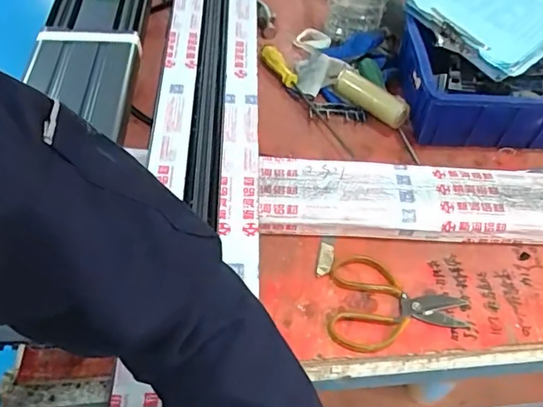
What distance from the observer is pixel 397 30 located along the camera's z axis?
86.7 centimetres

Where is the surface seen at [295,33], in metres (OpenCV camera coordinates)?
(0.047, -0.309, 0.882)

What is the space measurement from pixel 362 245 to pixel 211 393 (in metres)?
0.339

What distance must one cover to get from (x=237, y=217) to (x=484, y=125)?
40.4 cm

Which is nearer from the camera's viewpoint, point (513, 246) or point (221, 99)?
point (513, 246)

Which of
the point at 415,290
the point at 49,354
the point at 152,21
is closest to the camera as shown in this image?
the point at 49,354

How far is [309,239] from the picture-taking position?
630mm

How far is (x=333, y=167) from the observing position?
646 millimetres

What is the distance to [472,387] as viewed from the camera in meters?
0.750

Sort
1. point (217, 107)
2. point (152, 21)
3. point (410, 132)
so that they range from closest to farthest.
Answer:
point (217, 107) < point (410, 132) < point (152, 21)

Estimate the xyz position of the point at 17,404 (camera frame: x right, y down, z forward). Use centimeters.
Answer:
(-26.1, 21.0, 52.4)

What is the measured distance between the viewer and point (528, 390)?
754 millimetres

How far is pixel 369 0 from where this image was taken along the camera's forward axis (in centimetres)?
81.5

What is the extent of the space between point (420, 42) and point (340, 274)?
1.329 ft

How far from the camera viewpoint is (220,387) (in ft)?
1.088

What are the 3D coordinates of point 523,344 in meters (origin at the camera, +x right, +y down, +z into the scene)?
(0.306, 0.171, 0.542)

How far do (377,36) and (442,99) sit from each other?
0.759 ft

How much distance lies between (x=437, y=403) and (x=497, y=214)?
0.350 meters

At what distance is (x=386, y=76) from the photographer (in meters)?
0.819

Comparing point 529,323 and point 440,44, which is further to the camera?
point 440,44

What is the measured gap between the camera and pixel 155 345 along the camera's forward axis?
29.8 centimetres

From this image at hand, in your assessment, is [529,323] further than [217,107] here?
No

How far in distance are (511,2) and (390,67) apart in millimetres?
212
